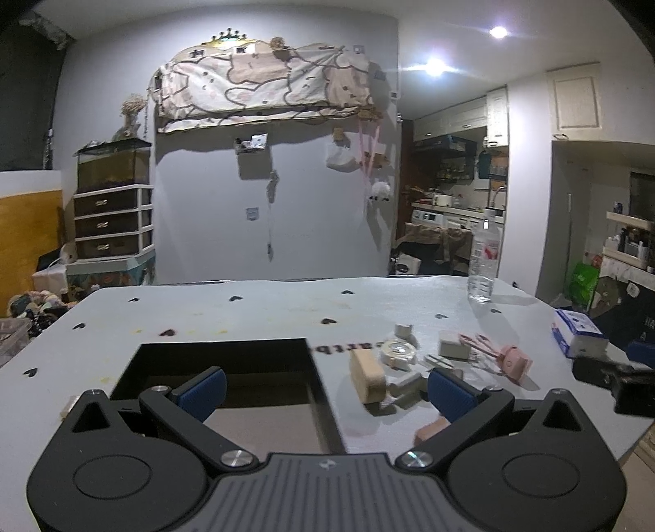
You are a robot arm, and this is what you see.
the black box at x=220, y=357 depth estimate: 32.5 cm
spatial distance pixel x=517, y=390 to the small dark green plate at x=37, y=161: not in frame
Euclidean distance pixel x=322, y=450 to pixel x=522, y=201: 210.8 cm
